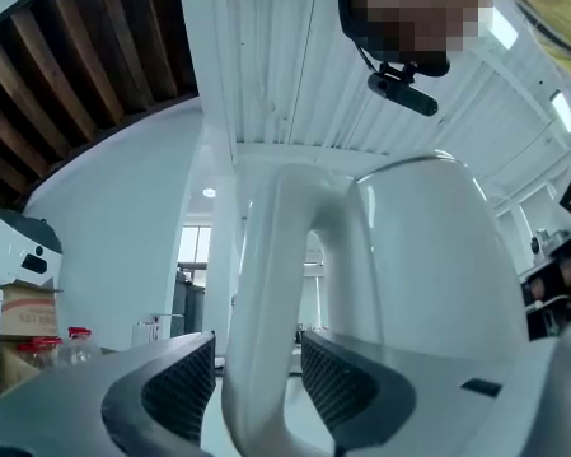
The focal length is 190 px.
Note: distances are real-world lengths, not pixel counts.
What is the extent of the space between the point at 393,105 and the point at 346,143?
0.742m

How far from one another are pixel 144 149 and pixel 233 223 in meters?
1.217

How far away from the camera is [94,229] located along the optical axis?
3.070 ft

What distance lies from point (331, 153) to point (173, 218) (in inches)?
81.99

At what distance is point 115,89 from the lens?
1.031m

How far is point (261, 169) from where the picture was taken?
2.809m

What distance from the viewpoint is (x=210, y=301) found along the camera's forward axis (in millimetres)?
1781

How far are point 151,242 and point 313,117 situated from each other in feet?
6.687

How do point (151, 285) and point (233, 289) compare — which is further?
point (233, 289)

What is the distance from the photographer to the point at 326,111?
195.3 centimetres

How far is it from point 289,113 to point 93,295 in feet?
7.782

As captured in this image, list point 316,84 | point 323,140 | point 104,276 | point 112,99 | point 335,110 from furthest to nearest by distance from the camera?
point 323,140 → point 335,110 → point 316,84 → point 112,99 → point 104,276

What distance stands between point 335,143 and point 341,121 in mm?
339

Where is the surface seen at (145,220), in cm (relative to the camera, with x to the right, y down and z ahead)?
(-88.9, -5.6, 104.2)

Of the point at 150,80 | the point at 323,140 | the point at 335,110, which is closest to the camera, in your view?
the point at 150,80

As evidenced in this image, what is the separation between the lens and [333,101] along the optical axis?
6.038 ft

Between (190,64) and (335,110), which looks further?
(335,110)

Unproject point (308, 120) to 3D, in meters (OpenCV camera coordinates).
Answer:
(0.282, -1.241, 2.066)

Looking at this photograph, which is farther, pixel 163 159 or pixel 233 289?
pixel 233 289

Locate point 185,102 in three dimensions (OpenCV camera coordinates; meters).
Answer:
(-0.993, -1.313, 1.616)

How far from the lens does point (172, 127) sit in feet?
4.726

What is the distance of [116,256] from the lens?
905 mm

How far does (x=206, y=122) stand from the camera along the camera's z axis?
1671 mm
